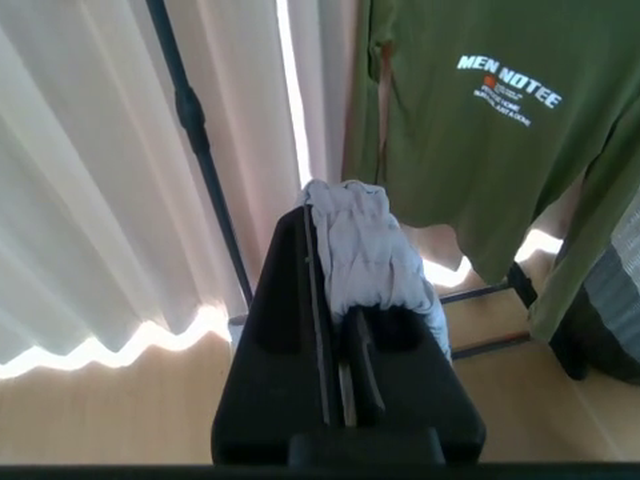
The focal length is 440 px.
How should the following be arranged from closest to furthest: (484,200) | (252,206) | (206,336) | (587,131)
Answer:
(587,131)
(484,200)
(252,206)
(206,336)

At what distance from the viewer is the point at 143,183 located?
820mm

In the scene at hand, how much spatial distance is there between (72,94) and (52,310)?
2.016 feet

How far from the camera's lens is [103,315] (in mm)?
1089

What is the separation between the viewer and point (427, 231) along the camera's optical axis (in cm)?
114.1

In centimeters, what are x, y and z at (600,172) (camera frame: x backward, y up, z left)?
(-60.4, 9.0, -37.2)

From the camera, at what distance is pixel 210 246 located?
0.988m

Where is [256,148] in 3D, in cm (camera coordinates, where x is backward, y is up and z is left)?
(-84.2, 17.8, 12.5)

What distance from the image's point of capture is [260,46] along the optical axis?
671mm

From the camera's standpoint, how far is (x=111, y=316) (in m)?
1.109

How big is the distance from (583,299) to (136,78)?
1.059m

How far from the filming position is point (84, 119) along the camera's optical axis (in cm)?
67.9

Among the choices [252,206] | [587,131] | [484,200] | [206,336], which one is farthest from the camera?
[206,336]

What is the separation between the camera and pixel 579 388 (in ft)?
3.487

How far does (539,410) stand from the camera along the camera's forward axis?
1.039 metres

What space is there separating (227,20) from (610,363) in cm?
107.0

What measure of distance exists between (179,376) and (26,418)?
0.431 m

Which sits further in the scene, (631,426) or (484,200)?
(631,426)

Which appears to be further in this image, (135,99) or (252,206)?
(252,206)

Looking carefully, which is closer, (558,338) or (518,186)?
(518,186)

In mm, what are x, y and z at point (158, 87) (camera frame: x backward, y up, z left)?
(-665, 240, 255)

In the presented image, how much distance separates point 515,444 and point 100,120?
107.7 centimetres

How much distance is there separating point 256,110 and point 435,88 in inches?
11.92
